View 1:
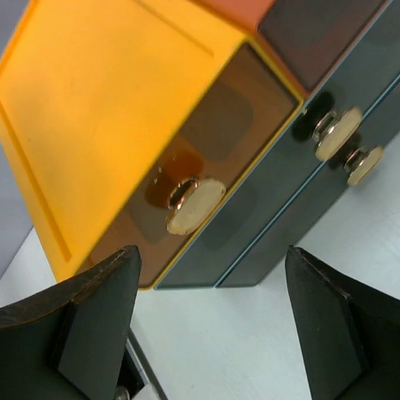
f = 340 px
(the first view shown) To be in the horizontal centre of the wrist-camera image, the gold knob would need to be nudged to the left.
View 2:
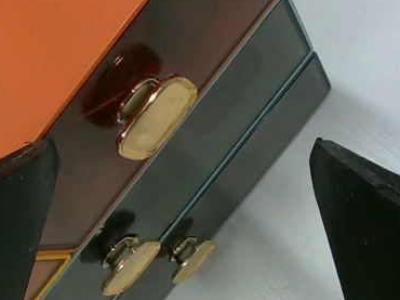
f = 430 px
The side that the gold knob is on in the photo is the left.
